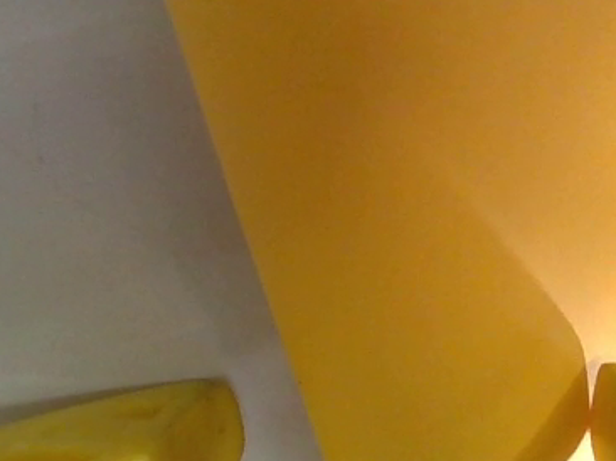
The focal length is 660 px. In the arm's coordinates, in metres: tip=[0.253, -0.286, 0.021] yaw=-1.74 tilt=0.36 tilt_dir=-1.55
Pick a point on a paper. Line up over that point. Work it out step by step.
Paper: pixel (524, 86)
Spot straight below the gripper: (386, 371)
Gap right in the image ≈ 0.019 m
Gap up in the image ≈ 0.043 m
Image right, in the arm's axes = (cos(yaw), sin(yaw)) = (cos(-1.74), sin(-1.74)) = (-0.168, -0.986)
Image up, in the arm's axes = (-sin(yaw), cos(yaw)) = (0.986, -0.168)
Move = gap right · image right + gap up · image up = 0.019 · (-0.168, -0.986) + 0.043 · (0.986, -0.168) = (0.039, -0.026) m
Goal = tip + move = (0.253, -0.286) + (0.039, -0.026) = (0.292, -0.312) m
Distance to move = √(0.039² + (-0.026)²) = 0.047 m
Lined up already (within 0.02 m)? 0.047 ≥ 0.02, so no
